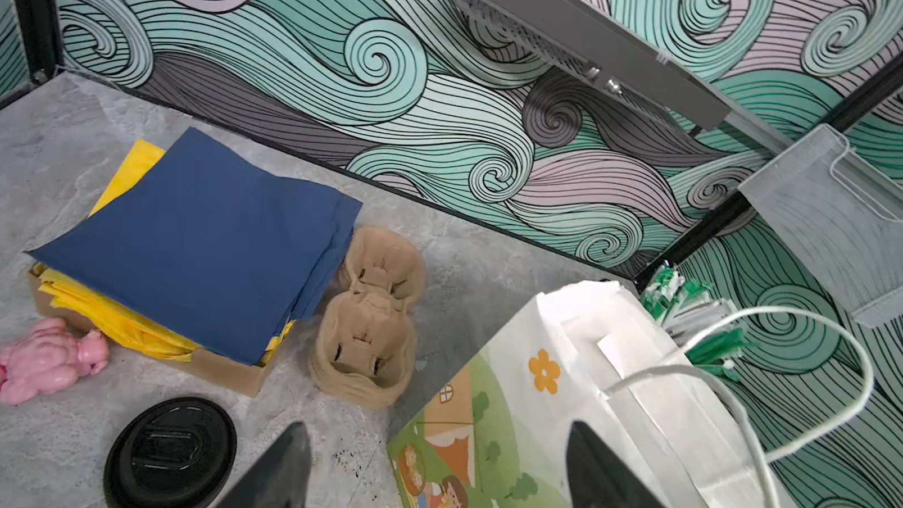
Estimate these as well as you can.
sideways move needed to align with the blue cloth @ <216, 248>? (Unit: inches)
9.2 inches left
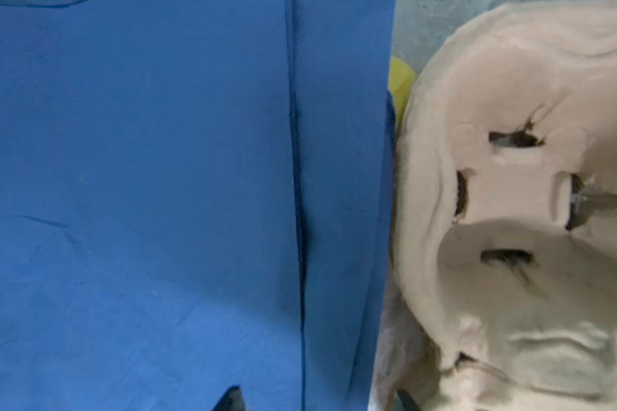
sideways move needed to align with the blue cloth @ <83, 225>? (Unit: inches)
3.8 inches left
